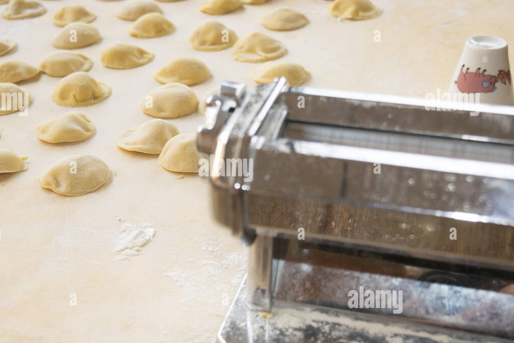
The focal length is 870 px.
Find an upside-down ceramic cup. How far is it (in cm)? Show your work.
Position in the image: (484, 71)
Endpoints: (480, 35), (488, 103)
Size in the image = sqrt((488 - 480)**2 + (103 - 35)**2) = 68 px
True size ~ 5.4 cm
Distance = focal length * true size / size in the image = 870 * 5.4 / 68 = 69.1 cm
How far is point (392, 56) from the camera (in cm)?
84.7
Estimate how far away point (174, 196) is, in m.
0.665
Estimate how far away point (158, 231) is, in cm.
63.0
